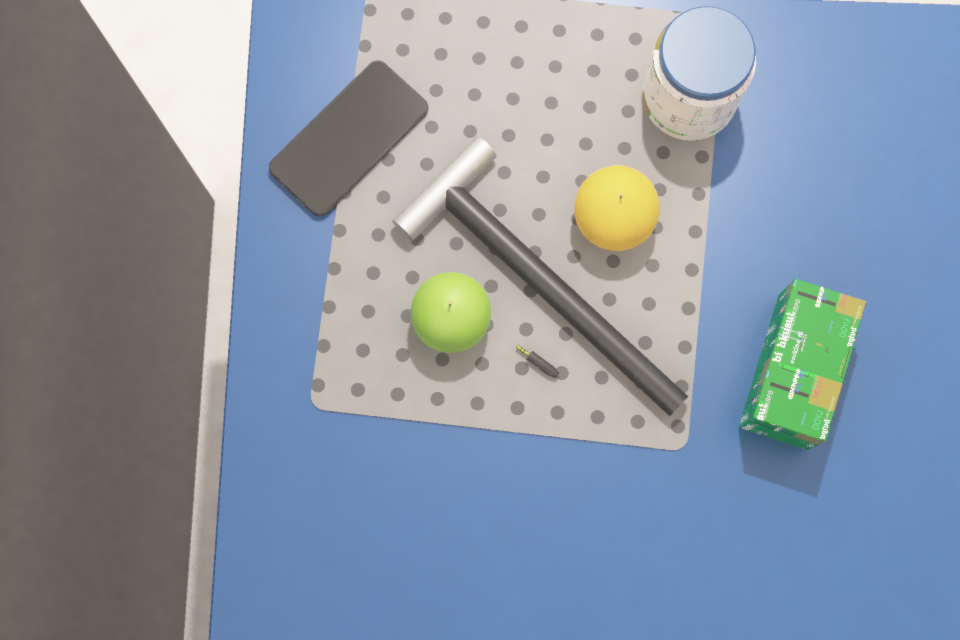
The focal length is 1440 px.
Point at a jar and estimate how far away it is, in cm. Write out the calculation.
Location: (699, 73)
Edges: (654, 51), (743, 95)
Size in pixels = sqrt((743 - 654)^2 + (95 - 51)^2) = 99 px
True size: about 8.6 cm
Depth = focal length * true size / size in pixels = 1440 * 8.6 / 99 = 125.1 cm
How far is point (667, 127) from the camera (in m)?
1.32
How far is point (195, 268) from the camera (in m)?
2.06
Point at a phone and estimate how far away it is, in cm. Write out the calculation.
Location: (348, 138)
Edges: (292, 194), (404, 81)
Size in pixels = sqrt((404 - 292)^2 + (194 - 81)^2) = 159 px
True size: about 14.9 cm
Depth = focal length * true size / size in pixels = 1440 * 14.9 / 159 = 134.9 cm
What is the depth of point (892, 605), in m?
1.26
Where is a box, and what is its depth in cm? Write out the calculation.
Location: (802, 365)
Edges: (780, 440), (826, 288)
Size in pixels = sqrt((826 - 780)^2 + (440 - 288)^2) = 159 px
True size: about 13.8 cm
Depth = focal length * true size / size in pixels = 1440 * 13.8 / 159 = 125.0 cm
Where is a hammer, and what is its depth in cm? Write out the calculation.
Location: (530, 268)
Edges: (434, 178), (670, 414)
Size in pixels = sqrt((670 - 434)^2 + (414 - 178)^2) = 334 px
True size: about 30.0 cm
Depth = focal length * true size / size in pixels = 1440 * 30.0 / 334 = 129.3 cm
